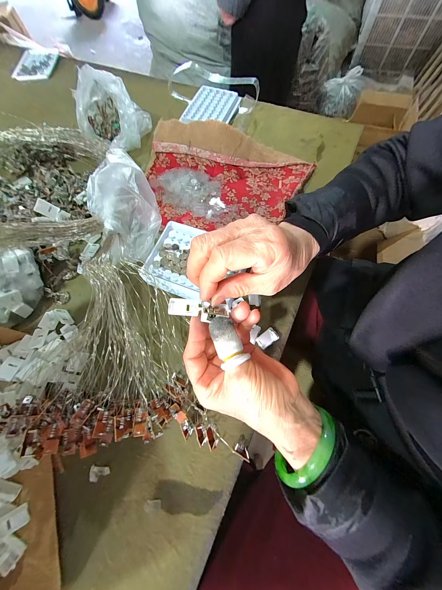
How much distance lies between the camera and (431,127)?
22.2 cm

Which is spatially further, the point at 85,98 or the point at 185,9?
the point at 185,9

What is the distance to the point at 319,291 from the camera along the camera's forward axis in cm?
38.2

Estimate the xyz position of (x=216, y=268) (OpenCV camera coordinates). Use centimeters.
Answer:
(-0.3, -2.0, 15.9)

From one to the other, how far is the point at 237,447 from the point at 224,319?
0.490 feet

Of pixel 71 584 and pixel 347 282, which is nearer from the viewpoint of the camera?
pixel 71 584

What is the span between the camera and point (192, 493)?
22.6 cm

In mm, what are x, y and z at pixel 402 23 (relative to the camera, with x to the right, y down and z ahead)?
(1324, -1975, 1539)

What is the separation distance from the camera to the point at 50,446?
0.656ft

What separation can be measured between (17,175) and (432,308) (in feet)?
2.14

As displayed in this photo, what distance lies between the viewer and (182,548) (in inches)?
8.29

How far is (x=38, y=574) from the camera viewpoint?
0.20 m

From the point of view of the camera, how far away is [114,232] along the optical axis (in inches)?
11.66

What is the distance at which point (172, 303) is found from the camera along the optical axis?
0.633 feet

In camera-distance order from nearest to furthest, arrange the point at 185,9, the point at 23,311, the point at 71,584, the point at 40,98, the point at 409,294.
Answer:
the point at 409,294 < the point at 71,584 < the point at 23,311 < the point at 40,98 < the point at 185,9

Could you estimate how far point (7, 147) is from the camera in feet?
1.26

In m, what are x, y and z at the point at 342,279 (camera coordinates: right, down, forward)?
(0.208, -0.026, 0.363)

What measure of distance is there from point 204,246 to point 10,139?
1.591 feet

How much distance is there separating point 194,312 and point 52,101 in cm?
72.2

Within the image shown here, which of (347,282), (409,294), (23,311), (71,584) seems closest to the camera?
(409,294)

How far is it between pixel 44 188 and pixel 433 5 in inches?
106.91

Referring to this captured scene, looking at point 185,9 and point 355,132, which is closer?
point 355,132

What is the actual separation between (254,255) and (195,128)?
0.32m
